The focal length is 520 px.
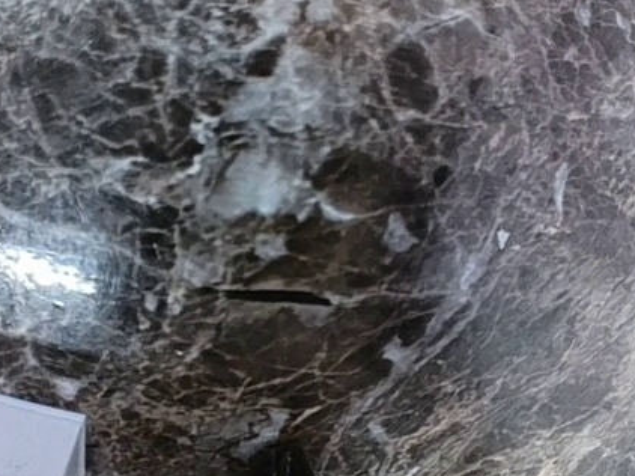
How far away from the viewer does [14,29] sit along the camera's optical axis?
0.06 meters

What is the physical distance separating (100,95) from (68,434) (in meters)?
0.06

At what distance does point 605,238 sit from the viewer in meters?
0.09

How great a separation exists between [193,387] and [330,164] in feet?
0.15

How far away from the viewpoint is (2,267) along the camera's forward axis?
74mm

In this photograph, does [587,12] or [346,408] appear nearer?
[587,12]

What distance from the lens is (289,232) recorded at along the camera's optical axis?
7.9cm

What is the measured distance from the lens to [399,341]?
0.09 m

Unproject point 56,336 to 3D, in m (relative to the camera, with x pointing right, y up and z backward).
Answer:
(-0.045, -0.018, -0.080)

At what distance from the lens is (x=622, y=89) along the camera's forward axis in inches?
3.11

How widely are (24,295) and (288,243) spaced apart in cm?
4.6

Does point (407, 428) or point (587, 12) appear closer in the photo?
point (587, 12)

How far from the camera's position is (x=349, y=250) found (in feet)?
0.27

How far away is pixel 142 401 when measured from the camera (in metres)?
0.09

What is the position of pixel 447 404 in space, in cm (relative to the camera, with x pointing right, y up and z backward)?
(2.6, -3.3, -9.8)

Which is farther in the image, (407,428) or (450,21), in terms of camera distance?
(407,428)

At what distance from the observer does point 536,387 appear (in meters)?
0.10

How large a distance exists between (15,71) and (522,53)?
0.08 metres

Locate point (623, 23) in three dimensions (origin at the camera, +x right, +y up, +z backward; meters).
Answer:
(0.055, 0.036, -0.074)

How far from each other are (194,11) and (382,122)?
32mm
